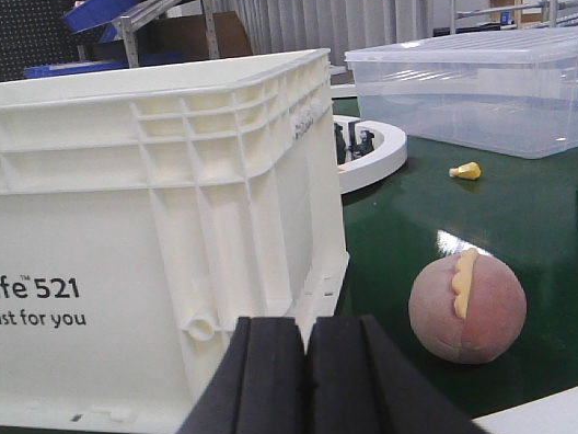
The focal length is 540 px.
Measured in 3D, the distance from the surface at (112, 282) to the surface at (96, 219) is 1.7 in.
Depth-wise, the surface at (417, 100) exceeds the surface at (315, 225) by 23.1 in.
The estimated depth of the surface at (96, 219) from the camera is 12.9 in.
